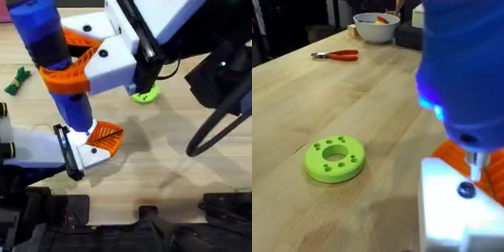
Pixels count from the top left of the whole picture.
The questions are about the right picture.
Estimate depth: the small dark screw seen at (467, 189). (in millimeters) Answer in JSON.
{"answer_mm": 107}
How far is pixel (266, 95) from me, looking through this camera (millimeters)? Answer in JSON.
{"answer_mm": 578}
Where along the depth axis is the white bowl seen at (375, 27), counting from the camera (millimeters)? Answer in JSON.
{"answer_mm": 802}
